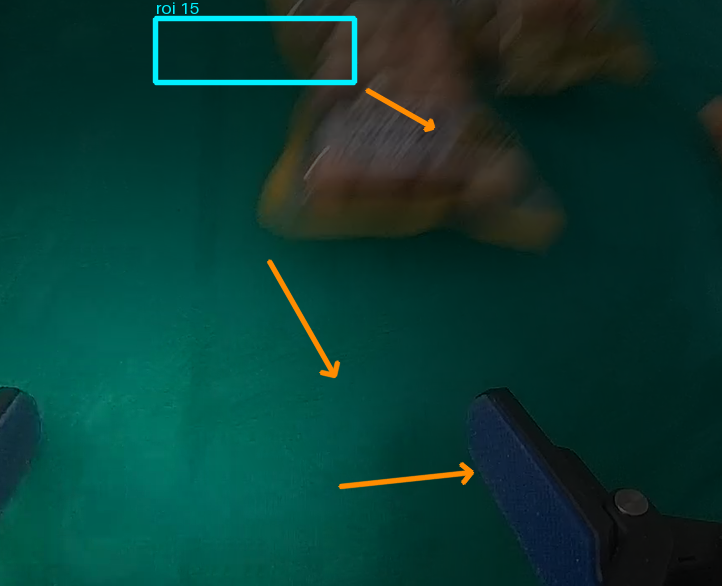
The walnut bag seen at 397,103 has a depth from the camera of 0.151 m.
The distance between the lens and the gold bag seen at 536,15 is 0.179 m.
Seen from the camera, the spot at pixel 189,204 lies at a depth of 0.146 m.
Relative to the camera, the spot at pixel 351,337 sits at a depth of 0.142 m.
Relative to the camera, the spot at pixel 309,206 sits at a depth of 0.142 m.
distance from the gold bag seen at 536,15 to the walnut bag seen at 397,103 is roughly 0.087 m
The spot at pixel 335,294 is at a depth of 0.146 m.
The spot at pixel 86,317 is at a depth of 0.123 m.
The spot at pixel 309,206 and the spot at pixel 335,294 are 0.026 m apart.
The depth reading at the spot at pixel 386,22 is 0.164 m.
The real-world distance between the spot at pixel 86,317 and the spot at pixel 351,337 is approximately 0.073 m.
